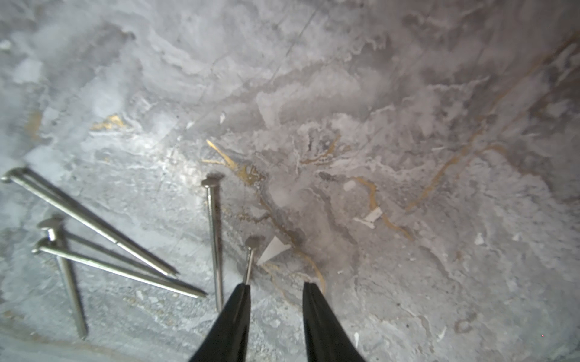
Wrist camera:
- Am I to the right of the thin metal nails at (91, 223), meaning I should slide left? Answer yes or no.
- yes
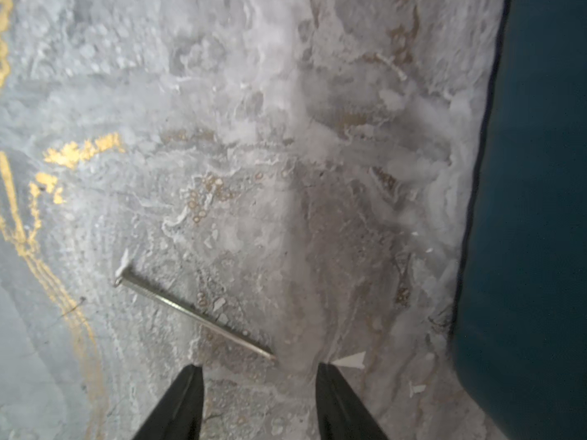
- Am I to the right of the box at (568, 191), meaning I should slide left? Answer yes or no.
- no
